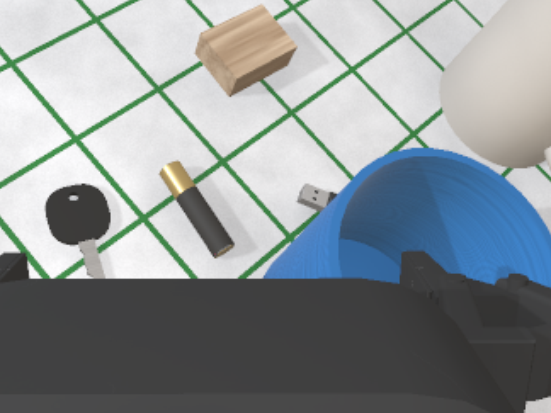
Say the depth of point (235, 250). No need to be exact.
26 centimetres
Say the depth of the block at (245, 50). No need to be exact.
29 centimetres
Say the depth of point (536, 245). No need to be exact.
21 centimetres
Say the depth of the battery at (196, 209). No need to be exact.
25 centimetres
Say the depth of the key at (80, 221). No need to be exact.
24 centimetres
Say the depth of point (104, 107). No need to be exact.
27 centimetres
